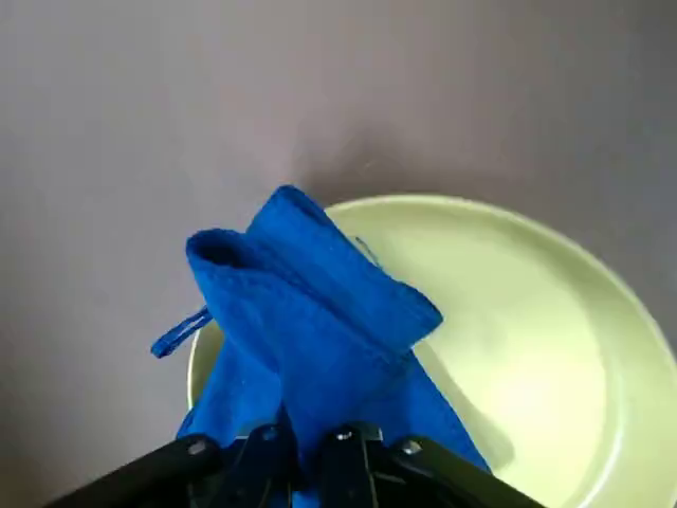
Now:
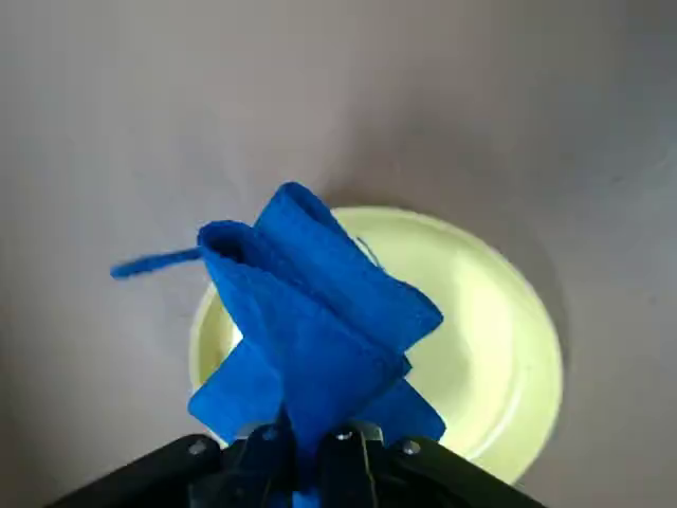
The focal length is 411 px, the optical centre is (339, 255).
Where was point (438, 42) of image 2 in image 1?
[498, 24]
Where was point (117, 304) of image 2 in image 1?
[136, 370]
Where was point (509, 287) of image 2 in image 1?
[620, 333]
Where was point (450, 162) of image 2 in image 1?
[525, 176]
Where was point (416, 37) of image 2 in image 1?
[468, 22]
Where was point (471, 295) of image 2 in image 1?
[566, 346]
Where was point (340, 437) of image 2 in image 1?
on the gripper
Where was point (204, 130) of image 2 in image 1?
[217, 164]
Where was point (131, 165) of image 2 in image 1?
[140, 212]
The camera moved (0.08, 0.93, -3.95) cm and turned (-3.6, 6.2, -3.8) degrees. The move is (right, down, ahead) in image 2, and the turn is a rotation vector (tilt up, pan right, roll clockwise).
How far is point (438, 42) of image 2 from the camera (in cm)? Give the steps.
Match in image 1: (498, 24)
Lens distortion: small
Without the rotation = (498, 24) rotated by (3.6, -6.2, 3.8) degrees = (469, 8)
Shift in y = 8 - 42 = -34 px
Pixels from centre = 8 - 255 = -247 px
Depth = (focal length × move down - pixels from centre × move ahead) / shift = (411 × 0.93 - (-247) × (-3.95)) / (-34) = (382.23 - 975.65) / (-34) = -593.42 / (-34) = 17.5 cm
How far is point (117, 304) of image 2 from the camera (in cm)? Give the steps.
Match in image 1: (136, 370)
Lens distortion: small
Without the rotation = (136, 370) rotated by (3.6, -6.2, 3.8) degrees = (74, 333)
Shift in x = 74 - 117 = -43 px
Pixels from centre = 74 - 339 = -265 px
Depth = (focal length × move right - pixels from centre × move ahead) / shift = (411 × 0.08 - (-265) × (-3.95)) / (-43) = (32.88 - 1046.75) / (-43) = -1013.87 / (-43) = 23.6 cm
